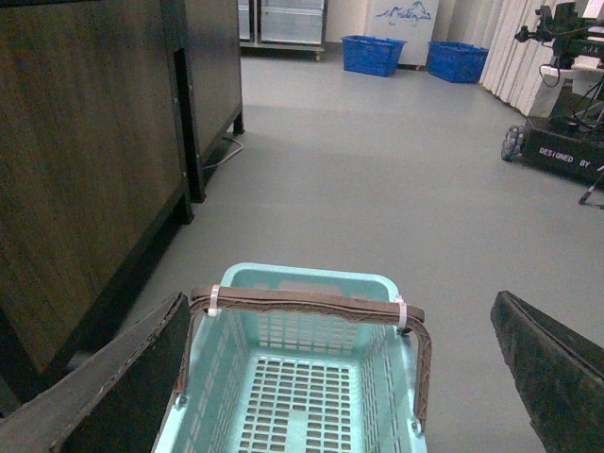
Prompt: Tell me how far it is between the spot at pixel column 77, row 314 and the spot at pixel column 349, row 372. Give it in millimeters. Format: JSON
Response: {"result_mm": 470}

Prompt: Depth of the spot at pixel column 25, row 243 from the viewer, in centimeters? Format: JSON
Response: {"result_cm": 48.1}

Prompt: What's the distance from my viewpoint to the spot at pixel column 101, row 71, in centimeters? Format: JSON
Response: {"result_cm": 63.1}

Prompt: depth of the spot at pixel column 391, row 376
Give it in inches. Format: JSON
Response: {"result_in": 20.2}

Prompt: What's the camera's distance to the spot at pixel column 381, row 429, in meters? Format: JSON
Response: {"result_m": 0.507}

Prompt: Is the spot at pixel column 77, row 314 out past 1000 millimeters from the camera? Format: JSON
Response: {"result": false}

